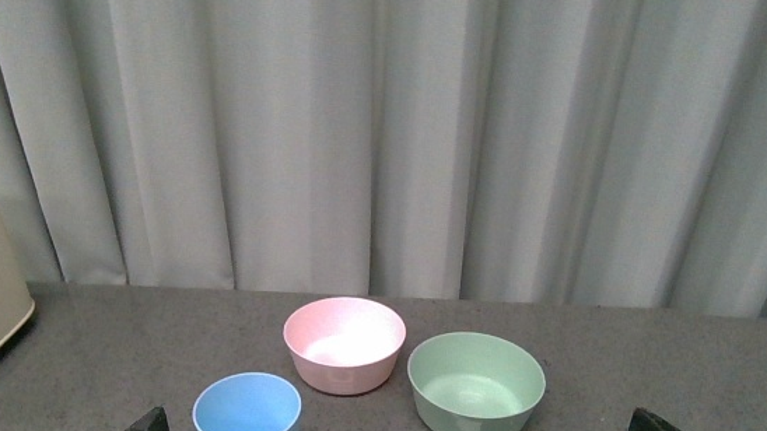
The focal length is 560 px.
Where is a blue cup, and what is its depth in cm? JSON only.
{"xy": [245, 416], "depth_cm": 43.4}
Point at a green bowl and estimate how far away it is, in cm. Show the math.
Position in the image: (477, 385)
Endpoints: (413, 389), (543, 389)
Size in the image = 543 - 413 = 130 px
Real size ≈ 11.5 cm
Distance from the camera = focal length * real size / size in the image = 560 * 11.5 / 130 = 49.5 cm
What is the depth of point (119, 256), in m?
0.71
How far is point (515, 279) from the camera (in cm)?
69.9
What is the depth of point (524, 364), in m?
0.51
